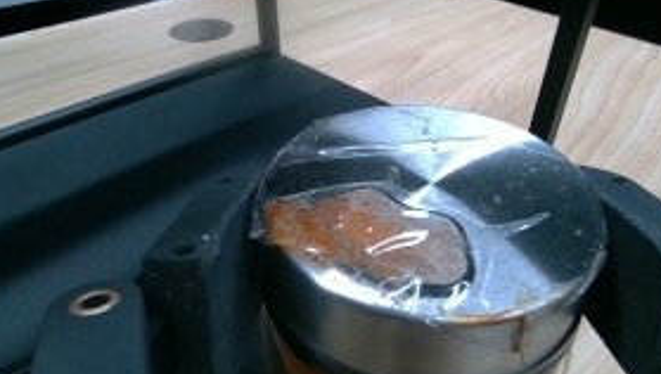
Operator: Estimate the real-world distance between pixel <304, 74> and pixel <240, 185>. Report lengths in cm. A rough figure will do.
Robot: 27cm.
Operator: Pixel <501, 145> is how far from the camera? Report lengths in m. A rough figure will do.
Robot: 0.09m.
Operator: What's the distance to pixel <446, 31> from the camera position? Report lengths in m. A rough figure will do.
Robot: 0.44m.
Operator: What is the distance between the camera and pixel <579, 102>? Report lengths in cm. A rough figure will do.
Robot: 37cm.
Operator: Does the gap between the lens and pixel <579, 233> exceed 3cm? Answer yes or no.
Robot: Yes.
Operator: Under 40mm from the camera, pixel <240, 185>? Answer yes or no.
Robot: No.
